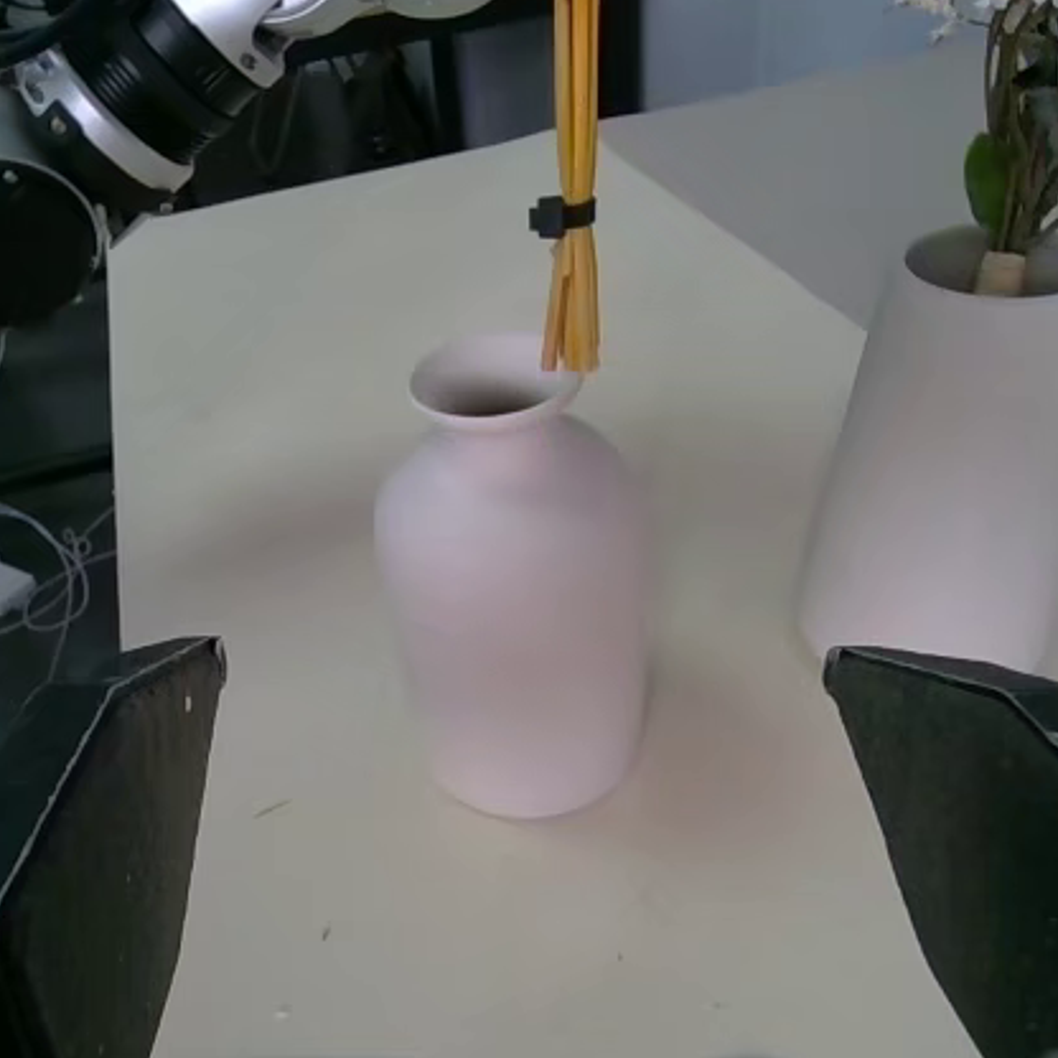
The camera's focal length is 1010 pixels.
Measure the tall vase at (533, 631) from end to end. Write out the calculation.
Actual size ≈ 14.2 cm
Edge pixels: (464, 342), (575, 807)
Size in pixels = √((575 − 464)² + (807 − 342)²) = 478 px
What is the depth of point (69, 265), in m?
0.338
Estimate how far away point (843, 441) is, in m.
0.310
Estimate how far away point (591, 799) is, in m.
0.311
